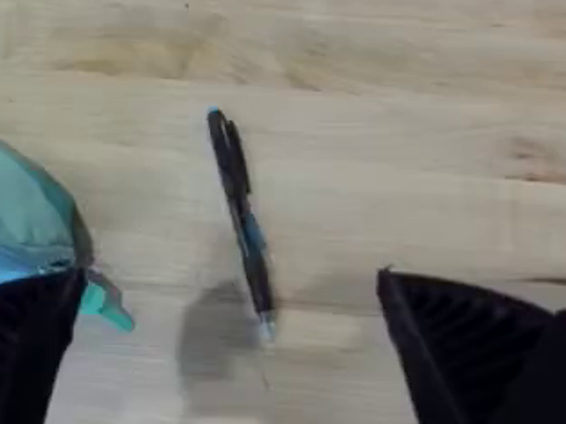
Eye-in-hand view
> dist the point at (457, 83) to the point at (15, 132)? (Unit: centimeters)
Straight line: 28.2 cm.
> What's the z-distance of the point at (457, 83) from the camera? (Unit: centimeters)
Approximately 42.1 cm.
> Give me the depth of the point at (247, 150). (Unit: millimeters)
The camera is 413 mm from the point at (247, 150).
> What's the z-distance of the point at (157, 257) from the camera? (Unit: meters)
Looks like 0.402 m.
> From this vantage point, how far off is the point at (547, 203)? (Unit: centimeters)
Somewhere near 41.0 cm.
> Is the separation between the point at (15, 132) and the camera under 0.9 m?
Yes.
